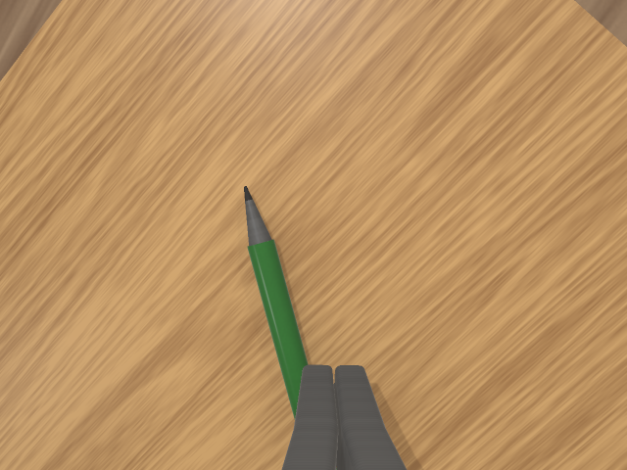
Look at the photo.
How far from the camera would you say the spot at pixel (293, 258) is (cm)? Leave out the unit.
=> 13.4
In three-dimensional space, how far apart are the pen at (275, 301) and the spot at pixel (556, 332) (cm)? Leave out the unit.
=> 7.7
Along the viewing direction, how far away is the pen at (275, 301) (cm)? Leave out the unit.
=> 12.7
